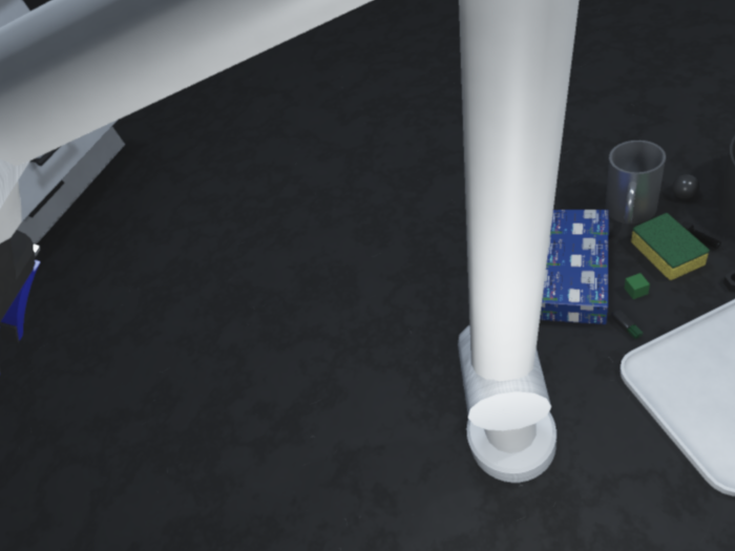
closest between the tray seen at (x=729, y=388) and the mug seen at (x=634, y=183):
the tray
the bolt seen at (x=701, y=235) to the box seen at (x=576, y=268) straight line:
18.7 centimeters
the tray seen at (x=729, y=388)–the mug seen at (x=634, y=183) distance:
29.2 centimeters
the bolt seen at (x=701, y=235) observed depth:
77.1 centimeters
the surface at (x=389, y=149) compared to the box seen at (x=576, y=268), nearer:
the box seen at (x=576, y=268)
the surface at (x=503, y=205) vs the surface at (x=321, y=257) nearer:
the surface at (x=503, y=205)
camera-nearest of the surface at (x=520, y=425) and the surface at (x=642, y=355):
the surface at (x=520, y=425)
depth of the surface at (x=655, y=175):
76.5 centimeters
